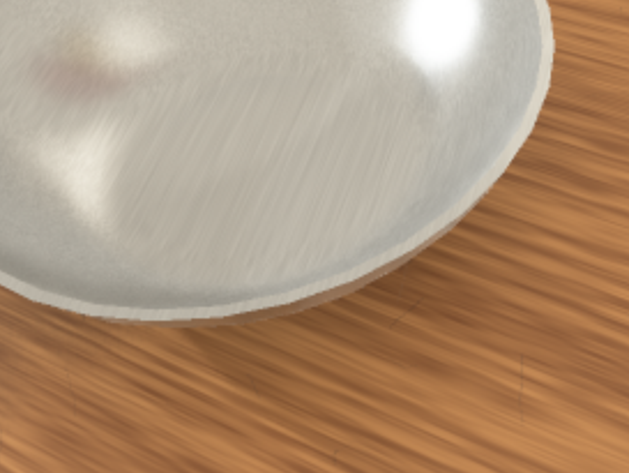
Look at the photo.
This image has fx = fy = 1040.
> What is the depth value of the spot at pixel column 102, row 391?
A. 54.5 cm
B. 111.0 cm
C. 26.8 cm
C
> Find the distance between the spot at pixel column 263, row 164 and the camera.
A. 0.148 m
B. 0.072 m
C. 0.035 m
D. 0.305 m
D
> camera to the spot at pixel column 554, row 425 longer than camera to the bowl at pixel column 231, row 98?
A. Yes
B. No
B
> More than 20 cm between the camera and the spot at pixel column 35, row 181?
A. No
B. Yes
B
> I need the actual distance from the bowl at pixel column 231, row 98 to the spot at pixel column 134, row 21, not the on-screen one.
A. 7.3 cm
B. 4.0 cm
B
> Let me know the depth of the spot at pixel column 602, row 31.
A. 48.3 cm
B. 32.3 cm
B
